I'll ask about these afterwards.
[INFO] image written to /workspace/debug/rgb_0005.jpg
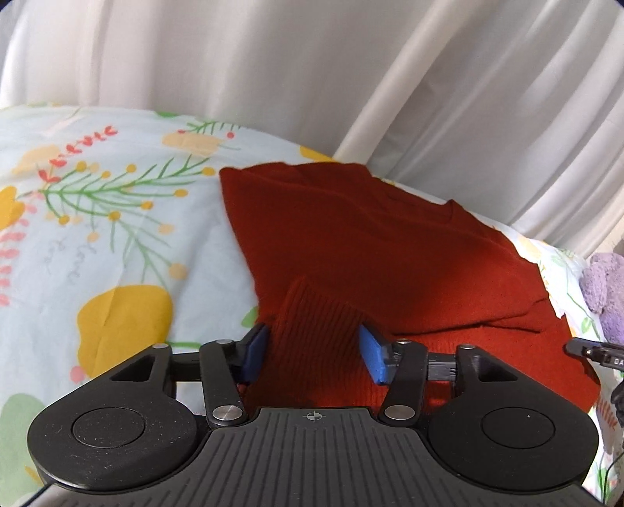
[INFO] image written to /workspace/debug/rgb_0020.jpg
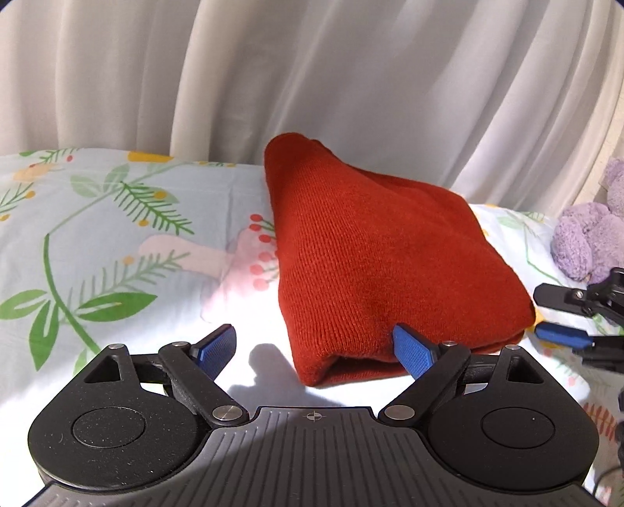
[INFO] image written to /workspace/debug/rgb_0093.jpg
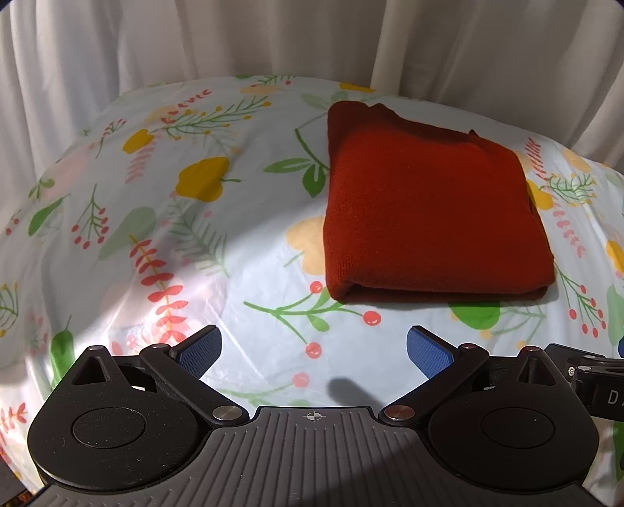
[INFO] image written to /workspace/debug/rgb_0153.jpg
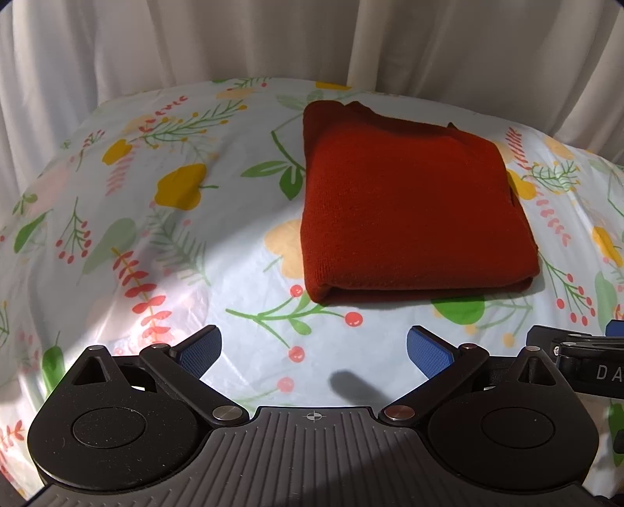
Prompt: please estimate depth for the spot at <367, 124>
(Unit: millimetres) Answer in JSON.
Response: {"estimate_mm": 297}

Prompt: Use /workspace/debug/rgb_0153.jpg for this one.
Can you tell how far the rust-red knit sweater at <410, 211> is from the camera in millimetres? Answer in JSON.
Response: {"estimate_mm": 233}

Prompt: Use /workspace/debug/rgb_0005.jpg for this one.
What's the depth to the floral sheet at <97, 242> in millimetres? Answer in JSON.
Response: {"estimate_mm": 174}

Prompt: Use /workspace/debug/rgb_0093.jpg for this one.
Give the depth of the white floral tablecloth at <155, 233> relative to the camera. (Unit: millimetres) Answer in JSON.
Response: {"estimate_mm": 291}

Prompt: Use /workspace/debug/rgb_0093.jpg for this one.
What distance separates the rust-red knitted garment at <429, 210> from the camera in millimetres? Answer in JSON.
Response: {"estimate_mm": 232}

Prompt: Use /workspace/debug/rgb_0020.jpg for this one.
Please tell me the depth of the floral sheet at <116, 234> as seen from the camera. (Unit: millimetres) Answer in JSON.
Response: {"estimate_mm": 215}

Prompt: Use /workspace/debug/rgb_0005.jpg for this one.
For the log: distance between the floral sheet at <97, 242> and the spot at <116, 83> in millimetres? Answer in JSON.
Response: {"estimate_mm": 267}

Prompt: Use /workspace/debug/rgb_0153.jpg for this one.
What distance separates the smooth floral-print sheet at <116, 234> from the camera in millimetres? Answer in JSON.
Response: {"estimate_mm": 292}

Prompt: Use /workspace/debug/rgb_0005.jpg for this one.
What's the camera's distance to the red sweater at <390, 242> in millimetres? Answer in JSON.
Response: {"estimate_mm": 278}

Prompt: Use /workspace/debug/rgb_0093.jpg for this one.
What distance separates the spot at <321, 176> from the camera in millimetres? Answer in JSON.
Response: {"estimate_mm": 335}

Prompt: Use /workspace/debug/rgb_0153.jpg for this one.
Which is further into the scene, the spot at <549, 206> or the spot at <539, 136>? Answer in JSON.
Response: {"estimate": "spot at <539, 136>"}

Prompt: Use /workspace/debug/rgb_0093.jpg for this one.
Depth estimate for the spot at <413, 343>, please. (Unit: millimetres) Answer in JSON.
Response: {"estimate_mm": 133}

